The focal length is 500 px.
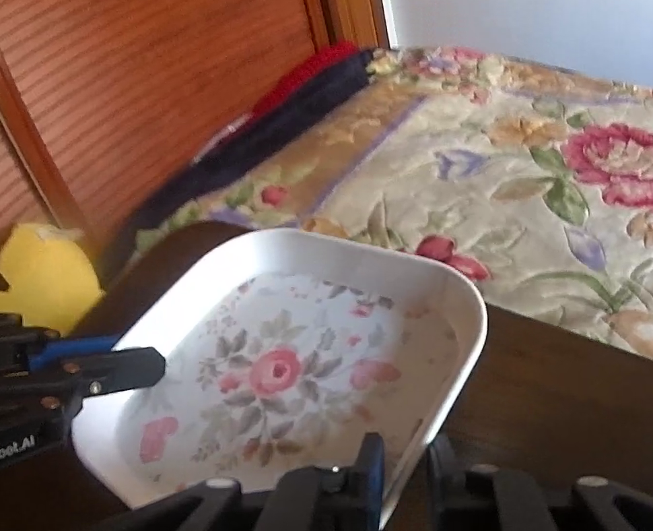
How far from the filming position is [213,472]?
0.551 ft

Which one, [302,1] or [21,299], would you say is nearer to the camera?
[21,299]

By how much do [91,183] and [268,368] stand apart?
72.5 cm

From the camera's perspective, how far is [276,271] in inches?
9.23

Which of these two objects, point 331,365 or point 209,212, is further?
point 209,212

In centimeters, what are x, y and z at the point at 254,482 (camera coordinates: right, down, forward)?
(-2.7, 7.3, 16.1)

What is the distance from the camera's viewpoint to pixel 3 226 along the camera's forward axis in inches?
27.31

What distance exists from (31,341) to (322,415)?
134 millimetres

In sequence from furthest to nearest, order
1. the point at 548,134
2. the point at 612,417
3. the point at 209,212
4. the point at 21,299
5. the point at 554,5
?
the point at 554,5 > the point at 548,134 > the point at 209,212 > the point at 21,299 > the point at 612,417

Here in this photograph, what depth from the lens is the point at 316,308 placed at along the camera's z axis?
213 mm

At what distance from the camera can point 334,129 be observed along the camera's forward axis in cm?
92.8

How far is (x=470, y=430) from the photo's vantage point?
20.4cm

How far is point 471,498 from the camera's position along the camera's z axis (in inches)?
3.47

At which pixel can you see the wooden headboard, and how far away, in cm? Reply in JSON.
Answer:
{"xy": [87, 21], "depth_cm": 67.9}

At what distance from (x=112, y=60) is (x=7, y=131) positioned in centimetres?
20.9

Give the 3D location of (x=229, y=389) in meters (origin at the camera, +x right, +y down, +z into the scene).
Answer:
(-0.040, 0.048, 0.194)

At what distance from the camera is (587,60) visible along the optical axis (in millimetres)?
1546

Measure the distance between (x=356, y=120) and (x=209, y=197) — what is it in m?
0.33
